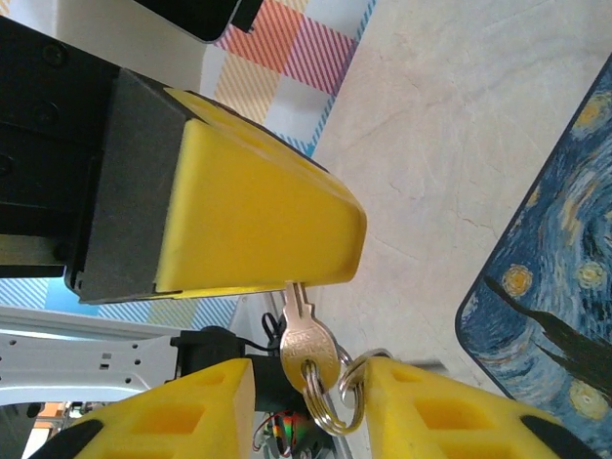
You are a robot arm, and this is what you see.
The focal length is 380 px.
Prompt: Find the distance between the key near (306, 344) and the camera.
Response: 8.9 cm

Prompt: Find the distance between the point at (466, 400) and the camera.
Response: 6.9 cm

Prompt: Find the distance between the point at (338, 13) and the camera.
Response: 57.3 cm

Prompt: Find the distance between the point at (300, 444) and the camera.
Response: 40.7 cm

Prompt: Find the distance between the point at (384, 350) and the camera.
Response: 33.3 cm

